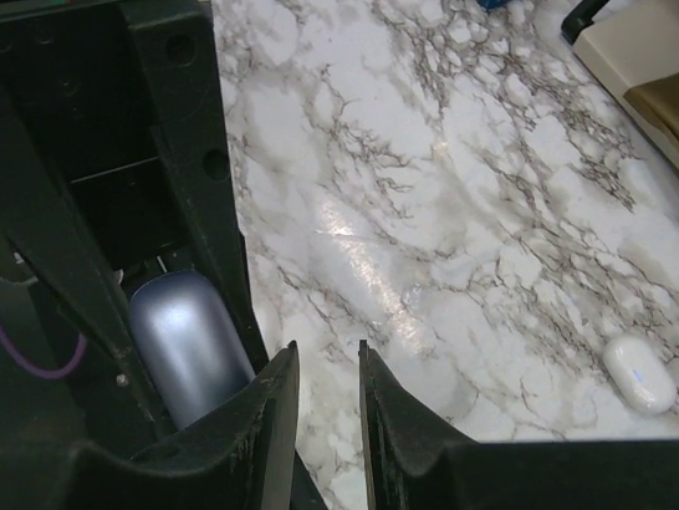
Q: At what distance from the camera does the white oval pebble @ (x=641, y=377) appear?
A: 39 cm.
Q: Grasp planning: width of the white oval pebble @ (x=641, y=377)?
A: 4 cm.
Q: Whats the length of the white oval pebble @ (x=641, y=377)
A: 7 cm.
